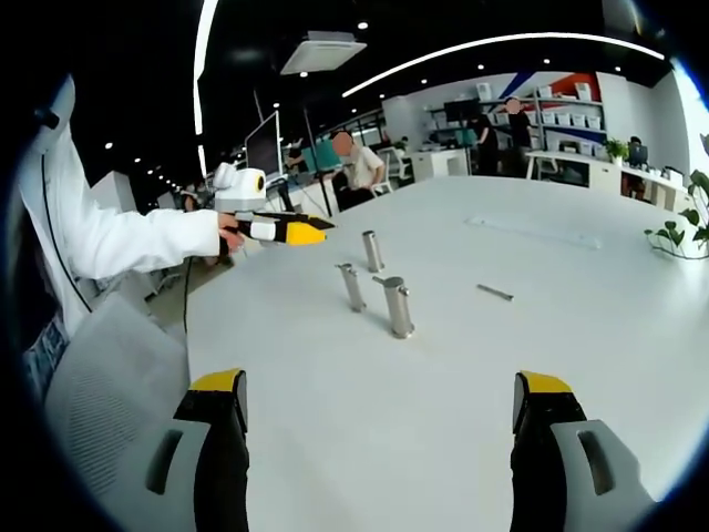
viewer distance to point (452, 83): 389 cm.
farther from camera (point (484, 204) vs point (236, 206)): Point (484, 204).
depth to point (209, 243): 29 cm.
point (305, 311) depth estimate: 32 cm.
depth of point (407, 374): 19 cm.
lens-to-point (408, 446) distance: 14 cm.
Euclidean point (408, 446)–point (452, 83): 613 cm.
point-to-point distance point (209, 243)–point (305, 311): 18 cm.
